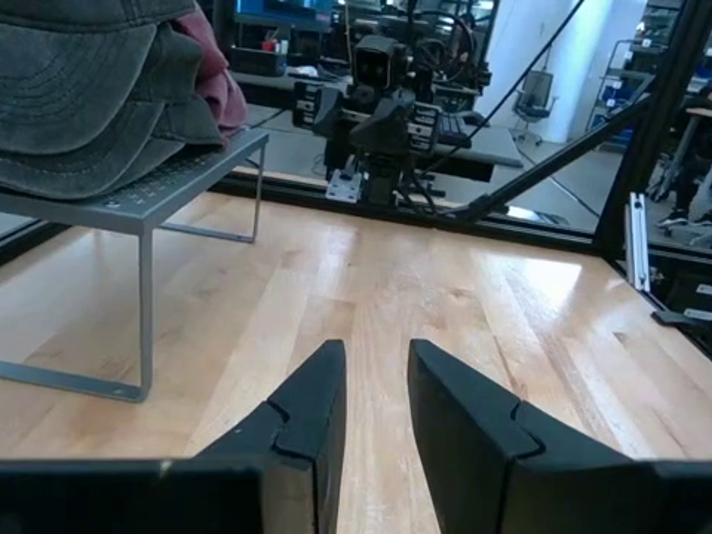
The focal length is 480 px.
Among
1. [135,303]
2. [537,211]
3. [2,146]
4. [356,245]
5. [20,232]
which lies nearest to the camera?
[2,146]

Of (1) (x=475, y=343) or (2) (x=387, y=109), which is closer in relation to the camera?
(1) (x=475, y=343)

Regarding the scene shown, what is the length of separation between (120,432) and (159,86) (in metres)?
0.228

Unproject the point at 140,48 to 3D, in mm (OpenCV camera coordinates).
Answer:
(-132, -134, 286)

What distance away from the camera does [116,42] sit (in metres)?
0.277

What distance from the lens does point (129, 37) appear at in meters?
0.281

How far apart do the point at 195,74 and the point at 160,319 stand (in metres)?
0.207

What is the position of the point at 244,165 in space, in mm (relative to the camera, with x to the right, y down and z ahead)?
(-206, -186, 871)

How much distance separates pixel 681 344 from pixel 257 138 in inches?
20.29

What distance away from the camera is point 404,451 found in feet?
1.061

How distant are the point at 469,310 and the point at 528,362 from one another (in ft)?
0.313

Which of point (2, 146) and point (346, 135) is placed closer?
point (2, 146)

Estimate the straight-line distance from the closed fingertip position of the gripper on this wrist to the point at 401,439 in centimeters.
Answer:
24.6

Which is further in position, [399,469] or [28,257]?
[28,257]

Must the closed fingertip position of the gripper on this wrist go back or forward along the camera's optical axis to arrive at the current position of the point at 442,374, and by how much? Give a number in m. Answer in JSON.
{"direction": "back", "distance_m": 0.024}

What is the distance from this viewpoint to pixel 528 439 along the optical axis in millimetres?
64

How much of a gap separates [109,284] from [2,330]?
4.16 inches

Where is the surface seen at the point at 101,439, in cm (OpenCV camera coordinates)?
(-15.8, 10.7, 28.7)

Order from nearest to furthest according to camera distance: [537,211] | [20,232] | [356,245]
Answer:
1. [20,232]
2. [356,245]
3. [537,211]

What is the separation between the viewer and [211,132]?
39.2cm

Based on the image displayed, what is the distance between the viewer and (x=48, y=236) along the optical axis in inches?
20.71

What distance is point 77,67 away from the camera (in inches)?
10.42

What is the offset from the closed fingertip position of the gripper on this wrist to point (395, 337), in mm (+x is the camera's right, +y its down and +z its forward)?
(32, 46, 347)

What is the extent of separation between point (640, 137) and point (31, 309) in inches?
31.28

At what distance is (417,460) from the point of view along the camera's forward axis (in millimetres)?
318

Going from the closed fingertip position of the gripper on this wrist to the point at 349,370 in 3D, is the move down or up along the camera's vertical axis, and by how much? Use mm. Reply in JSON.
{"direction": "down", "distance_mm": 65}

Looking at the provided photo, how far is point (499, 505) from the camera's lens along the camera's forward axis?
6.2 centimetres
